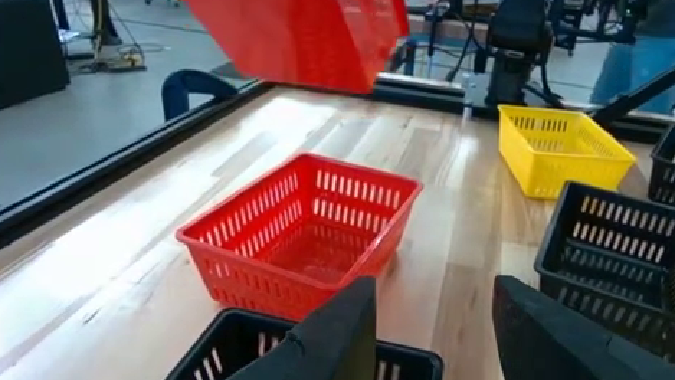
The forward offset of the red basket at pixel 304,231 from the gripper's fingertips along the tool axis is 28 cm.
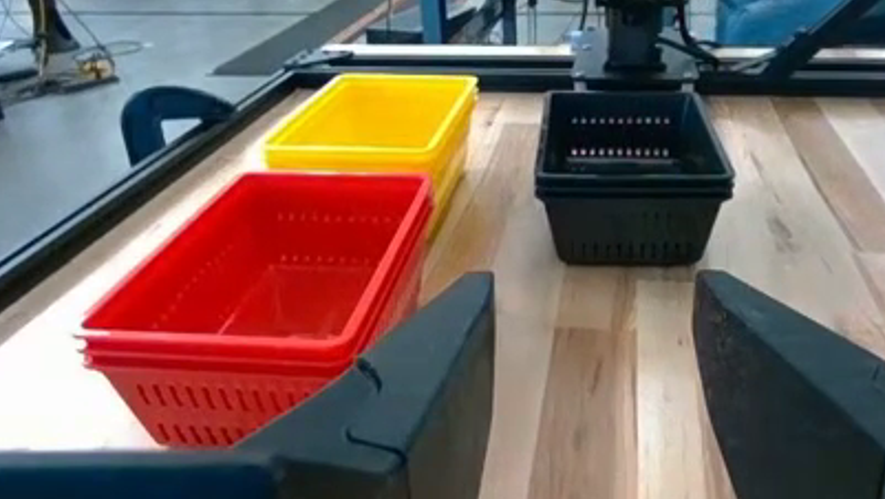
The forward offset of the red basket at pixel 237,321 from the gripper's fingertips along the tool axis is 23 cm.
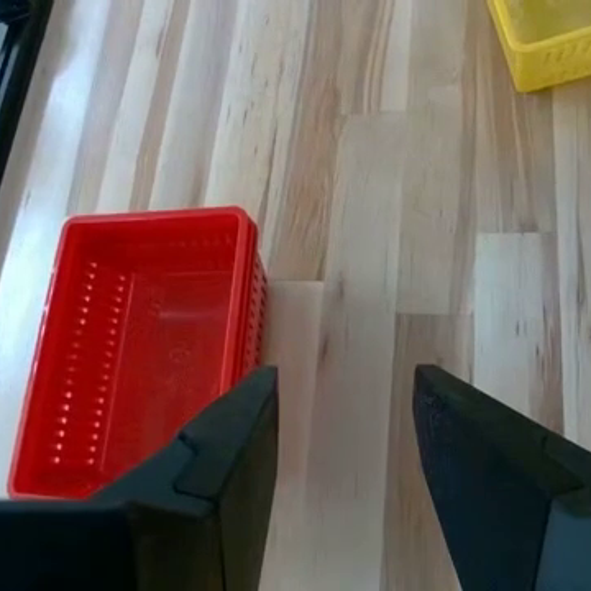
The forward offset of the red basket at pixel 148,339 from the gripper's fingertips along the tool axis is 21 cm.
